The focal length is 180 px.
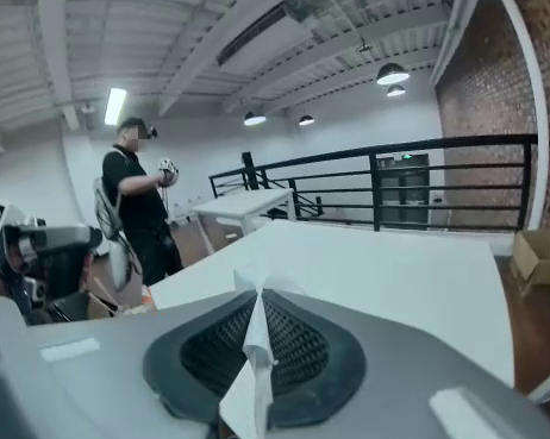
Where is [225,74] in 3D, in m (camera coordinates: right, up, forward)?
(-0.890, 2.646, 2.593)

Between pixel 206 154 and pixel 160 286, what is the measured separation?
4.14 m

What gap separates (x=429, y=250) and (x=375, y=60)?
4633mm

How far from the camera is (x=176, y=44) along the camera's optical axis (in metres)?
1.46

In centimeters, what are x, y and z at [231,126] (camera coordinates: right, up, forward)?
(-114.3, 244.8, 426.7)

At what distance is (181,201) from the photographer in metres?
3.83

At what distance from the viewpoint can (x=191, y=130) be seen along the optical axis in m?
3.61

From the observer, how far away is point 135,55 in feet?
4.33

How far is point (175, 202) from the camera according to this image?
3.75 m

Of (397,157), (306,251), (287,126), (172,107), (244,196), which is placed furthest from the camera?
(287,126)

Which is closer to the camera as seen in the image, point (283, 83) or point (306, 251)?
point (306, 251)

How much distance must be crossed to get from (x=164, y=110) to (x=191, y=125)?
0.79 metres

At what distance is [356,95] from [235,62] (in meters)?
3.65

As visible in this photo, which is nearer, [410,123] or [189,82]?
[189,82]

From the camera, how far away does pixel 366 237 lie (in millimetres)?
526

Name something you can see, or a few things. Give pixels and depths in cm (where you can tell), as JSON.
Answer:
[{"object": "table", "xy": [383, 271], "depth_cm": 37.8}, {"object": "white tissue", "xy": [247, 396]}, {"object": "railing", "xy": [383, 184]}]

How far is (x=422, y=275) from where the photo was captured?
32.6cm

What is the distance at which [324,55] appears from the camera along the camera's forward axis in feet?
7.16
